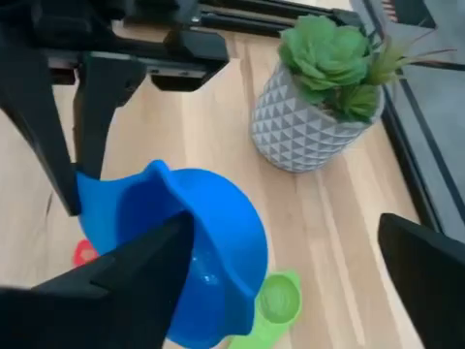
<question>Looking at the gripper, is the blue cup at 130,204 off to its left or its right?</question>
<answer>left</answer>
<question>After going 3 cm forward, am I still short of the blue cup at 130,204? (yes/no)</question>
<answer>no</answer>
